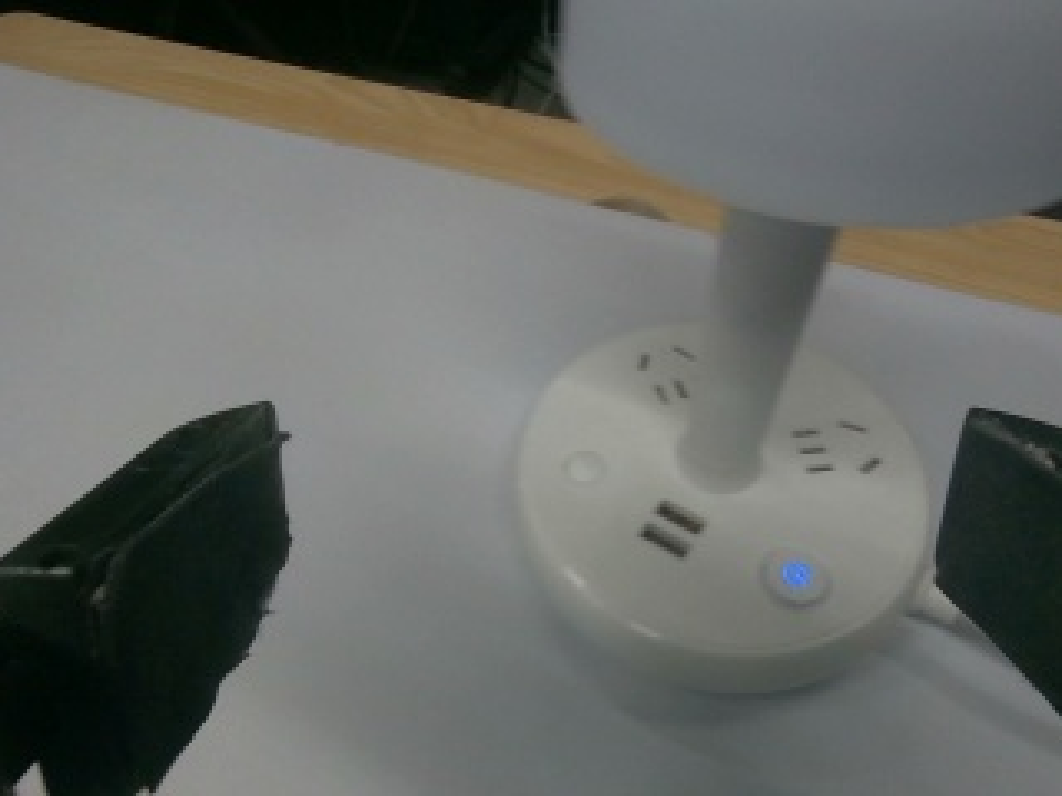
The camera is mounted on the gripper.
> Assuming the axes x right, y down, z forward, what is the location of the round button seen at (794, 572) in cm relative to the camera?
6.8, 4.5, 18.7
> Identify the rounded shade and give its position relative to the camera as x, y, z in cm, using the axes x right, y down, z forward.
4.1, -3.8, 9.4
